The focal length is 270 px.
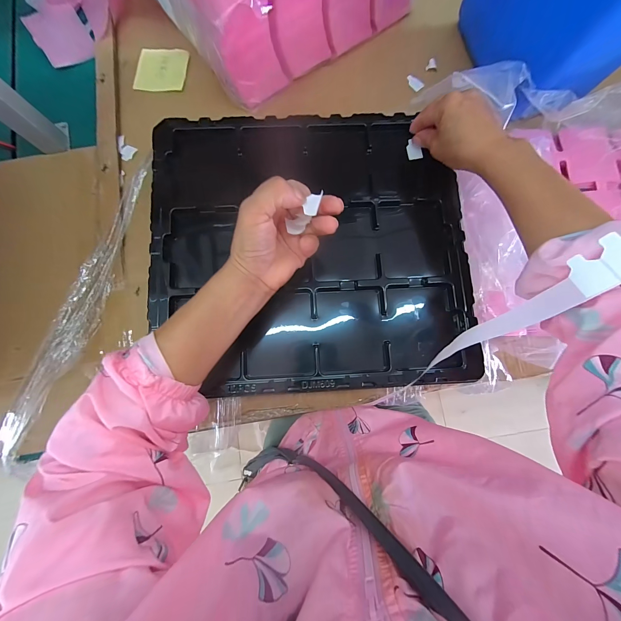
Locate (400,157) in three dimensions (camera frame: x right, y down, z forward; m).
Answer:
(0.116, -0.199, 0.356)

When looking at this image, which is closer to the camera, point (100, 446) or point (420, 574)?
point (420, 574)

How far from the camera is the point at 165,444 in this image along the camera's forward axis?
9.14 inches

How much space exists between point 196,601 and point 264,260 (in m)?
0.224

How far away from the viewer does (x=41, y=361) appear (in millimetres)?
328

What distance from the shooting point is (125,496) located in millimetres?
190

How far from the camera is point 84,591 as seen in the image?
5.78 inches

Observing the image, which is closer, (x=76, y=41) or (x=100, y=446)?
(x=100, y=446)

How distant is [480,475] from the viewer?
206 millimetres

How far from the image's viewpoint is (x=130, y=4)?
1.459ft

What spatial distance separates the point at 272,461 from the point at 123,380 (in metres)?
0.304

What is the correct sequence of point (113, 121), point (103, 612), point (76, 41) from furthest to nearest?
point (76, 41)
point (113, 121)
point (103, 612)

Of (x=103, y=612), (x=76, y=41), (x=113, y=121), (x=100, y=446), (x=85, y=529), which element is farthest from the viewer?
(x=76, y=41)

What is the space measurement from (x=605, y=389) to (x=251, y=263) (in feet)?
0.885

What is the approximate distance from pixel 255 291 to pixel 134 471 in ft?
0.550

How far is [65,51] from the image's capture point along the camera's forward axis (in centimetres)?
43.1

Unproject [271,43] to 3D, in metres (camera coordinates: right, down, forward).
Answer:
(-0.051, -0.352, 0.362)

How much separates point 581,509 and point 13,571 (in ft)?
1.027

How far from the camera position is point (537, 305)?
208 mm

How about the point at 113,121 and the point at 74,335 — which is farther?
the point at 113,121

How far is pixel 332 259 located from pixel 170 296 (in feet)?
0.705

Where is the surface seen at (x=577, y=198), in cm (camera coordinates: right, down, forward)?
(22.2, -9.3, 22.8)

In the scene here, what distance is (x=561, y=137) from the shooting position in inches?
15.52
